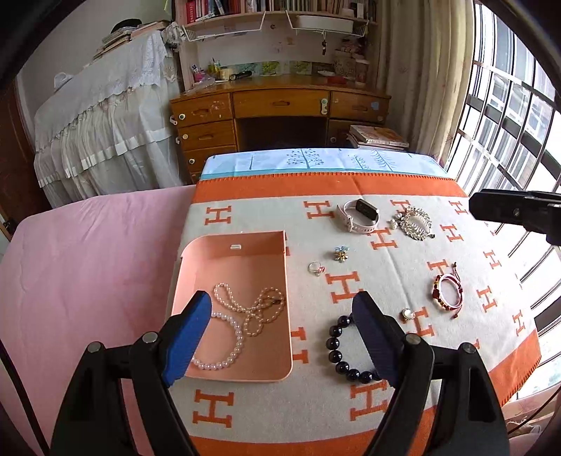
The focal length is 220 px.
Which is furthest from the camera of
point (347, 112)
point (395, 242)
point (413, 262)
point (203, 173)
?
point (347, 112)

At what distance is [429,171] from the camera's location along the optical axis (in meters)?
0.46

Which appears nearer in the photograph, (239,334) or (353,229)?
(239,334)

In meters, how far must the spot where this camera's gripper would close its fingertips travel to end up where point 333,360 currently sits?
0.14

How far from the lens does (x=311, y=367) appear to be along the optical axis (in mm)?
206

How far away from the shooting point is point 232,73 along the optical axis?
108.5 cm

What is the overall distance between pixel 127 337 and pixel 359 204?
0.53m

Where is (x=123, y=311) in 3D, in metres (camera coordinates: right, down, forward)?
(-0.350, 0.164, 0.371)

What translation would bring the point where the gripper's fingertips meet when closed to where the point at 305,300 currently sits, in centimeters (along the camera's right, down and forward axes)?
(3.3, 4.3, 13.0)

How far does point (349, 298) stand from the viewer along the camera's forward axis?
0.26 metres

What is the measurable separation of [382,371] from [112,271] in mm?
606

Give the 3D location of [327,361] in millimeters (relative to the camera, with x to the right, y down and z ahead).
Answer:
(54, 138, 210)

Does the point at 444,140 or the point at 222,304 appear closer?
the point at 222,304

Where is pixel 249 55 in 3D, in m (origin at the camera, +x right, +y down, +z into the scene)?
(-0.203, -1.253, 1.079)

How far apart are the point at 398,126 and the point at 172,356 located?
49.14 inches

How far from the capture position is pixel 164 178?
113.9 centimetres

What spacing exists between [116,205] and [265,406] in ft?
2.51

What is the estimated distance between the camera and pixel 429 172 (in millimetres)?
458

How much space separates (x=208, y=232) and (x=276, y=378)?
240mm

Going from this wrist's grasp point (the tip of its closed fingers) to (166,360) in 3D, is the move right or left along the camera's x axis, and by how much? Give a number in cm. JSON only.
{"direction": "left", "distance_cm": 4.1}

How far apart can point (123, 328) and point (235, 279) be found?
12.45 inches

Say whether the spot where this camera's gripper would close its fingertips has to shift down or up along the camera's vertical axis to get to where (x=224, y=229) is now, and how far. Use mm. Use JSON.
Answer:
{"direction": "up", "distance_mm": 49}

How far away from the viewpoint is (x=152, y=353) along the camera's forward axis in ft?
0.20

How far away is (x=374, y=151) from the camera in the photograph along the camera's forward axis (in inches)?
20.24

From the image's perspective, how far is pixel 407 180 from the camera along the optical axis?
0.43m

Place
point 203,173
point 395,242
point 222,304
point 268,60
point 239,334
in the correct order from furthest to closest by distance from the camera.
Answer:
1. point 268,60
2. point 203,173
3. point 395,242
4. point 222,304
5. point 239,334

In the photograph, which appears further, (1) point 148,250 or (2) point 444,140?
(2) point 444,140
